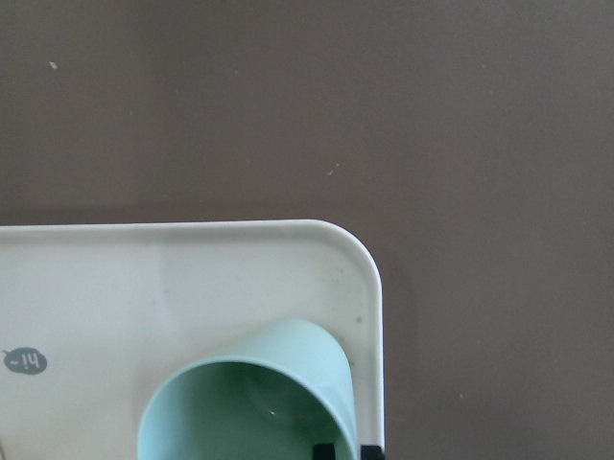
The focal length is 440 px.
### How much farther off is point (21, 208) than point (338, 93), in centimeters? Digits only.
3.4

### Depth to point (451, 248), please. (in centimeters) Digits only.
21.2

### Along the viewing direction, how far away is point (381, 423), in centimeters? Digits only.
22.3

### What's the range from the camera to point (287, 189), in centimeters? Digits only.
22.2

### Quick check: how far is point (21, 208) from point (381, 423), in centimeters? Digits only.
22.6

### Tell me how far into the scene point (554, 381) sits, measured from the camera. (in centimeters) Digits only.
21.0

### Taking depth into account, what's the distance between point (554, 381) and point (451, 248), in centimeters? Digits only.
8.0

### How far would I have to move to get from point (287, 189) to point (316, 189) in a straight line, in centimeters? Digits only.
1.5

